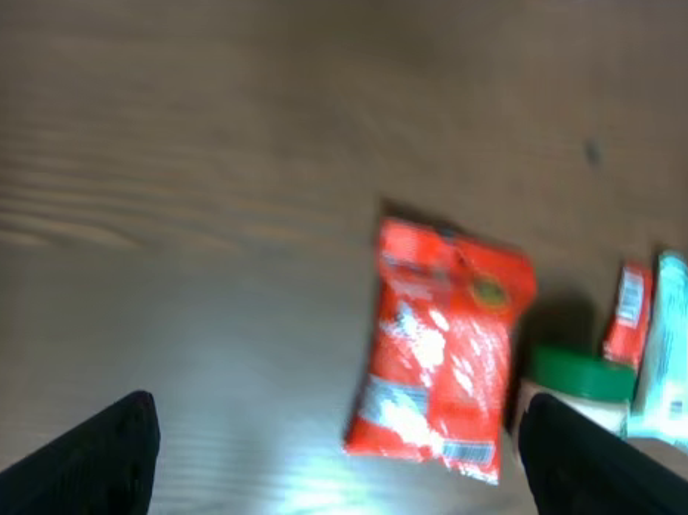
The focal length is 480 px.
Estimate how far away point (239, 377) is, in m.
0.340
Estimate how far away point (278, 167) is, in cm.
33.7
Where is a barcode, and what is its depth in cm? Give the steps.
Position in the image: (474, 453)
Opposite edges: (442, 451), (492, 453)
Span in the image = √((492 - 442)² + (453 - 451)²) = 50 px
Actual span ≈ 3.5 cm
Depth = focal length × actual span / span in the image = 480 × 3.5 / 50 = 33.6 cm
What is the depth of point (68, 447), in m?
0.070
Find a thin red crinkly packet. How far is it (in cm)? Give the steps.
Position in the image: (458, 284)
Opposite edges: (418, 461), (463, 236)
Span in the image = √((463 - 418)² + (461 - 236)²) = 229 px
Actual span ≈ 15.8 cm
Depth = focal length × actual span / span in the image = 480 × 15.8 / 229 = 33.1 cm
